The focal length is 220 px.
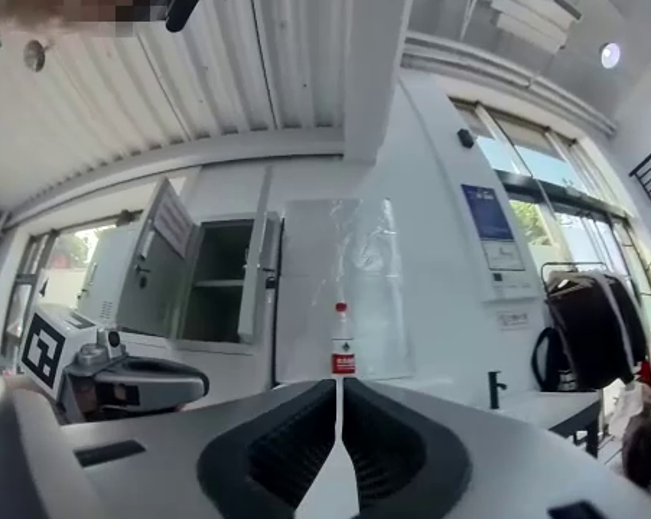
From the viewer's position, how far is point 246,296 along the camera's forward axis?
15.74 inches

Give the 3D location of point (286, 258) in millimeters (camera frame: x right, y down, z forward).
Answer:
(-138, -3, 768)

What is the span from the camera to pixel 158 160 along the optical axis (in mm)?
1469

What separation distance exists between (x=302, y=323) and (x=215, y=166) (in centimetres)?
148.4

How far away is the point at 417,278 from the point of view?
1.081 meters

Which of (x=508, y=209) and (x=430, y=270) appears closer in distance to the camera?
(x=430, y=270)

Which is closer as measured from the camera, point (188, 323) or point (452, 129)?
point (188, 323)

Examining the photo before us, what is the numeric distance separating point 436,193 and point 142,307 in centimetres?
160.8

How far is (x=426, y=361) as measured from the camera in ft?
2.952

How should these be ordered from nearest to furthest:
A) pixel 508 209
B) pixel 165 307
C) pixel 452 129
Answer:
pixel 165 307, pixel 508 209, pixel 452 129

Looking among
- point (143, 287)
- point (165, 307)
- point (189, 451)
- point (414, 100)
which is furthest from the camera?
point (414, 100)

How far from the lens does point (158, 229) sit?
52.6 centimetres

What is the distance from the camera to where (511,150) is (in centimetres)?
203.8

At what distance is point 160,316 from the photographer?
554mm

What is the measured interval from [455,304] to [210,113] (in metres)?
2.022

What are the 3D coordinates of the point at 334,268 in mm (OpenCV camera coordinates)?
(29, 32, 744)

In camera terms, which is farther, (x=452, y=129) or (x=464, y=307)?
(x=452, y=129)

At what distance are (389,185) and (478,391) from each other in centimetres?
131.7

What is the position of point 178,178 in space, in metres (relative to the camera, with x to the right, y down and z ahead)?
(-1.150, -0.645, 1.496)

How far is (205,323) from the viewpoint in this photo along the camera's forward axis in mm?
742

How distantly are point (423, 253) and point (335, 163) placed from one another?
2.851ft

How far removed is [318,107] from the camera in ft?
4.495

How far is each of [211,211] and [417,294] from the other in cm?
134.6
